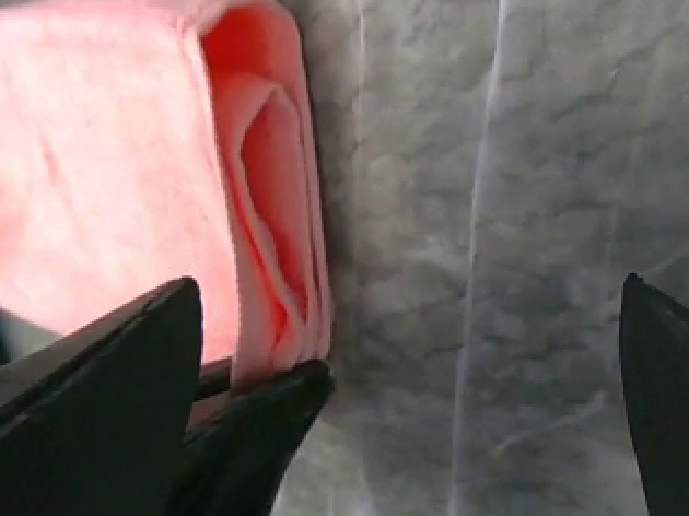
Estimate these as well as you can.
Input: How far does the camera sit from pixel x=250, y=353? (in m) No need to be exact. Leave out the unit.
Output: 0.23
Input: Depth estimate for pixel x=300, y=90, please. (in m) No need to be exact. Leave out the unit.
Output: 0.21
Input: Where along the depth axis is pixel x=473, y=458, counting from the camera? (in m) No need to be exact. Leave out the unit.
Output: 0.22
